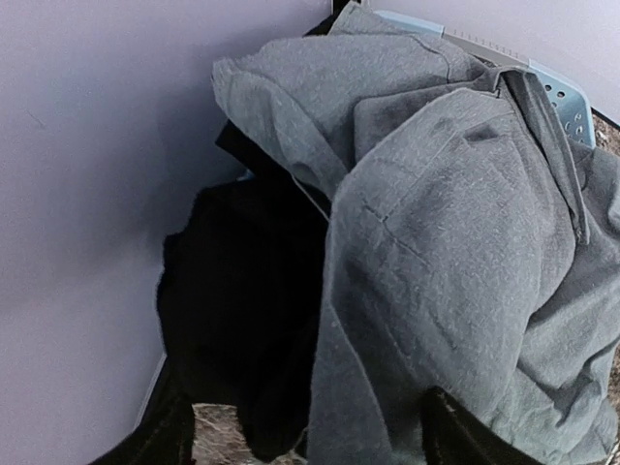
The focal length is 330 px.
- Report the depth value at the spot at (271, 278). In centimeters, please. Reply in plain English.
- From where the picture was taken, the spot at (271, 278) is about 12.9 centimeters away.
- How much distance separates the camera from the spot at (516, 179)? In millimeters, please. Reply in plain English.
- The spot at (516, 179) appears at a camera distance of 117 millimeters.
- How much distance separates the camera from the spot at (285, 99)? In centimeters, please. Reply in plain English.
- From where the picture was taken, the spot at (285, 99) is about 11.4 centimeters away.
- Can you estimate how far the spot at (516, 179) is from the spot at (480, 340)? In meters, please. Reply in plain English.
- Measured in 3D, the distance from the spot at (480, 340) to the spot at (516, 179) is 0.070 meters.
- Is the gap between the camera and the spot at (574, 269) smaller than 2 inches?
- no
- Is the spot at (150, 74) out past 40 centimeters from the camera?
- no
